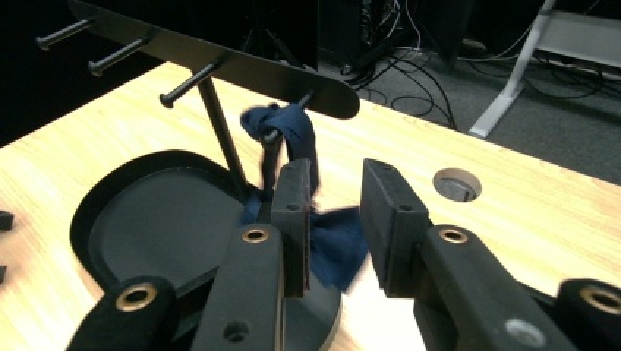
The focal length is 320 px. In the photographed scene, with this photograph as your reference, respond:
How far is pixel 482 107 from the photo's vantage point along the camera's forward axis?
144.2 cm

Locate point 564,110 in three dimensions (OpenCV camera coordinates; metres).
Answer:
(1.118, -0.285, 1.387)

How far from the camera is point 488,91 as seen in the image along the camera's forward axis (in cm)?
151.5

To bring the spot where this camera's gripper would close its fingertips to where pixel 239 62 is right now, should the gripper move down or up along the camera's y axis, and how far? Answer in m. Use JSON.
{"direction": "up", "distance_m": 0.069}

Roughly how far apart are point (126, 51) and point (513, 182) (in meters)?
0.371

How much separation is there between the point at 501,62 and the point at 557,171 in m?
1.607

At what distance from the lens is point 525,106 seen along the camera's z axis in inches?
56.15

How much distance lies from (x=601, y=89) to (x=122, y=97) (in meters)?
1.927

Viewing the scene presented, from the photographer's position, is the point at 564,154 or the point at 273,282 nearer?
the point at 273,282

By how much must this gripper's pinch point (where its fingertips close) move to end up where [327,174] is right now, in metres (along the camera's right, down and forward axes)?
(0.011, -0.007, 0.255)

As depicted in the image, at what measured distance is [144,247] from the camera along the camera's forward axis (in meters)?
0.317

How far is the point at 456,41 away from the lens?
4.570 ft

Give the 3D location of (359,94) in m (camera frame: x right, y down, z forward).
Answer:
(0.246, -0.402, 1.581)

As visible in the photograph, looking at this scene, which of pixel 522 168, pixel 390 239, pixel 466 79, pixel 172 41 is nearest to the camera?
pixel 390 239

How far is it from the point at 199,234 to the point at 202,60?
18.9 centimetres

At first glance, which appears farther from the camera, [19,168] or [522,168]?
[19,168]

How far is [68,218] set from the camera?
1.167 ft

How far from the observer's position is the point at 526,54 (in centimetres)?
129.0

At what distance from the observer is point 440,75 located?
1.645 m

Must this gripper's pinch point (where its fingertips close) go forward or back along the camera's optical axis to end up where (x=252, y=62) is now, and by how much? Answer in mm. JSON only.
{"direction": "forward", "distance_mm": 58}

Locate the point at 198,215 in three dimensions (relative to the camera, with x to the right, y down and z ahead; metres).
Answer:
(-0.119, 0.043, 0.338)

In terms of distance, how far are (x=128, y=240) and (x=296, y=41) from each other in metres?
1.495

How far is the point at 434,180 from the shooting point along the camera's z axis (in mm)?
352

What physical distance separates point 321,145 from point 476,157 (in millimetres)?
182

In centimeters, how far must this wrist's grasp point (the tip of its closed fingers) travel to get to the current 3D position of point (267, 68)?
8.9

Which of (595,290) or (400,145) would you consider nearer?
(595,290)

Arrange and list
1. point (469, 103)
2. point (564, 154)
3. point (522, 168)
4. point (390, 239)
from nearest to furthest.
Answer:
point (390, 239) < point (522, 168) < point (564, 154) < point (469, 103)
